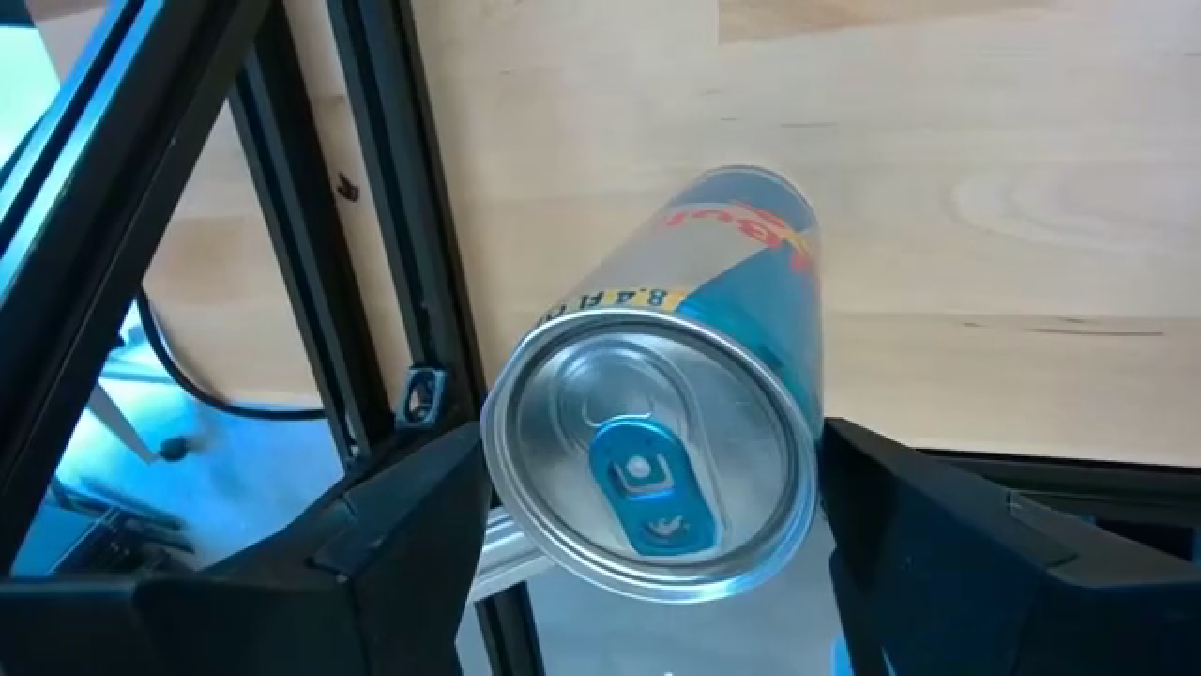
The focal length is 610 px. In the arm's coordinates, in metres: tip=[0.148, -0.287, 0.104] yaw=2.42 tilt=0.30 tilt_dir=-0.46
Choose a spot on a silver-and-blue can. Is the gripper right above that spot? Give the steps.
Silver-and-blue can: pixel (695, 451)
Going straight down, the gripper lands at: (660, 450)
Error right in the image ≈ 0.008 m
Error up in the image ≈ 0.007 m
Image right, in the arm's axes = (cos(yaw), sin(yaw)) = (cos(2.42), sin(2.42)) = (-0.751, 0.661)
Image up, in the arm's axes = (-sin(yaw), cos(yaw)) = (-0.661, -0.751)
Move = error right × image right + error up × image up = 0.008 × (-0.751, 0.661) + 0.007 × (-0.661, -0.751) = (-0.011, 0.000) m
Goal = tip + move = (0.148, -0.287) + (-0.011, 0.000) = (0.137, -0.287) m
Distance to move = √((-0.011)² + 0.000²) = 0.011 m
Lined up (within 0.02 m)? 0.011 < 0.02, so yes
